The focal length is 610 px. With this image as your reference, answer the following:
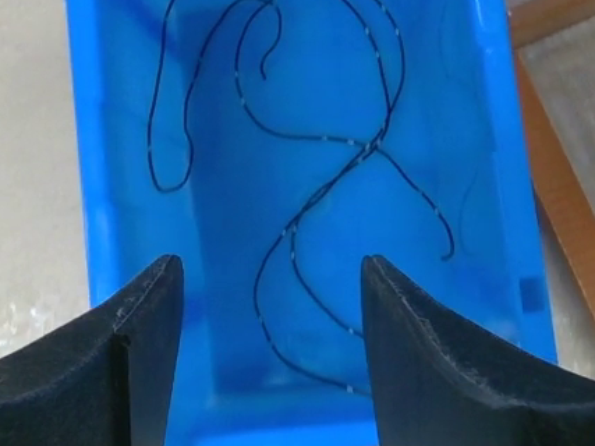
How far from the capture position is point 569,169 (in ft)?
0.94

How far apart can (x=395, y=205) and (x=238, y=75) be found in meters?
0.10

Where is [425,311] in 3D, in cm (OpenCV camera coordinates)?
(2.2, 1.5, 10.5)

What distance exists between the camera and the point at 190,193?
309 millimetres

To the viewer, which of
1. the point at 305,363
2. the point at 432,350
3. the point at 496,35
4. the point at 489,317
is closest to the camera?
the point at 432,350

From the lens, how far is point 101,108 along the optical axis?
21.0 cm

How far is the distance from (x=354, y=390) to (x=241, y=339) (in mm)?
62

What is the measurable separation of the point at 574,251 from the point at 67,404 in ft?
0.86

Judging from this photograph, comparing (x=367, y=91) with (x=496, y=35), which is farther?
(x=367, y=91)

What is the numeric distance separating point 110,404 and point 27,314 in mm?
273

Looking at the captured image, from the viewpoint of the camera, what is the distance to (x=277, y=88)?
1.030 ft

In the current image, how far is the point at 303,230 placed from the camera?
31.1cm

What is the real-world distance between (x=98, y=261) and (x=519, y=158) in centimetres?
14.5

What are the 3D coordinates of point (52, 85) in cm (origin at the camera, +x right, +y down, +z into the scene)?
(-13.7, -7.6, 33.0)

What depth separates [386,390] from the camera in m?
0.11

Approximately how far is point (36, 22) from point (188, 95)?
0.10 metres

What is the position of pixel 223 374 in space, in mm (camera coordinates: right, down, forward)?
(-38, 77, 309)

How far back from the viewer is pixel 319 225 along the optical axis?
1.017 feet

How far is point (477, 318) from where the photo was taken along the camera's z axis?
9.91 inches

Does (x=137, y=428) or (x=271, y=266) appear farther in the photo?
(x=271, y=266)

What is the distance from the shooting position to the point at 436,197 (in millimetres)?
302

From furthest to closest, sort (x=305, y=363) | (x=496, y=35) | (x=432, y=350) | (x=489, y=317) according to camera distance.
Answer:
(x=305, y=363), (x=489, y=317), (x=496, y=35), (x=432, y=350)
